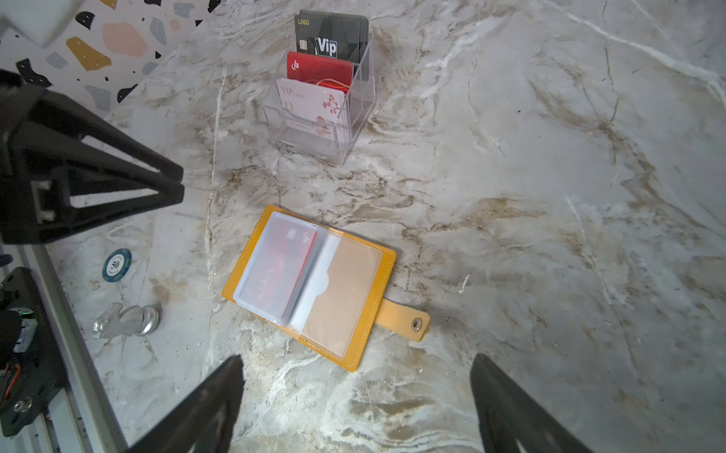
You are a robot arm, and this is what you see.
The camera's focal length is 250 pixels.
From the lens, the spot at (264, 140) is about 0.337 meters away.
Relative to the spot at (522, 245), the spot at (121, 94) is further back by 0.280 meters.
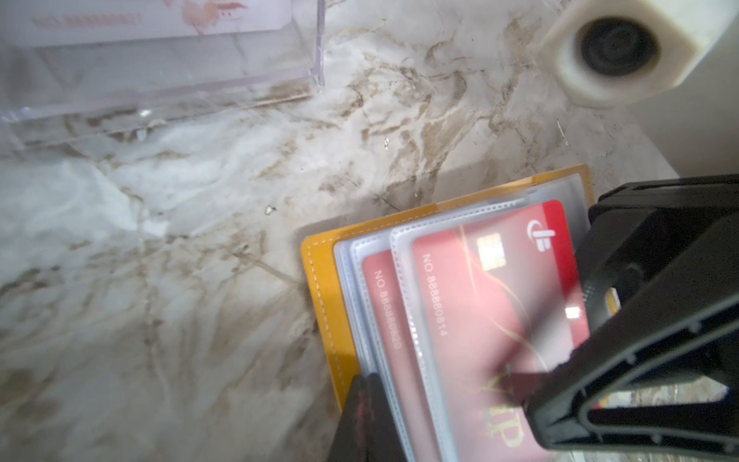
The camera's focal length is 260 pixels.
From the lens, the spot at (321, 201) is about 0.111 meters away.
